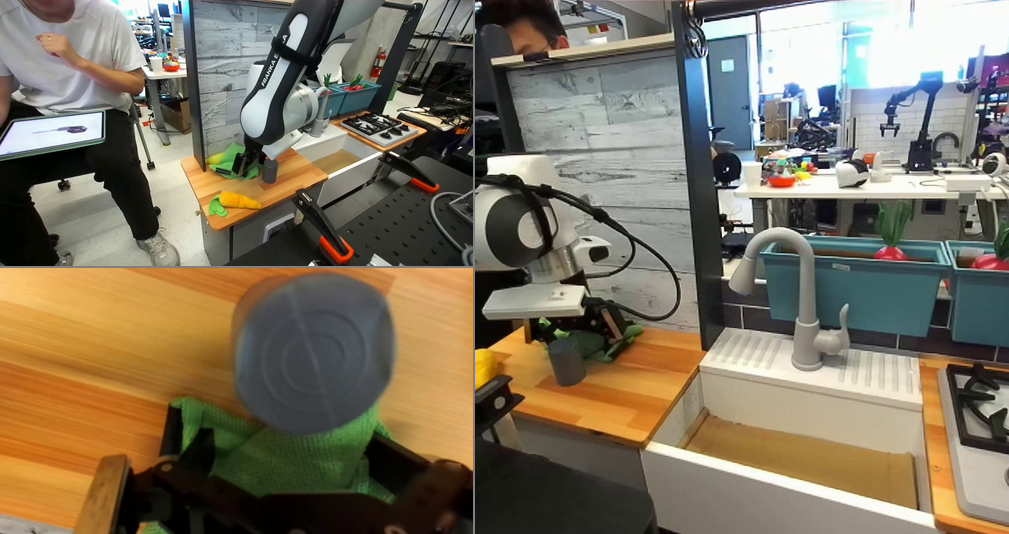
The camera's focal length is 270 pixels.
the green towel located at column 288, row 467 distance from viewpoint - 14.4 cm
camera-nearest of the spot at column 297, row 502 and the spot at column 39, row 484 - the spot at column 297, row 502
lens-to-spot at column 414, row 299 distance - 13.2 cm
the spot at column 422, row 347 camera range - 14.0 cm
camera-to-spot at column 414, row 374 distance - 14.5 cm
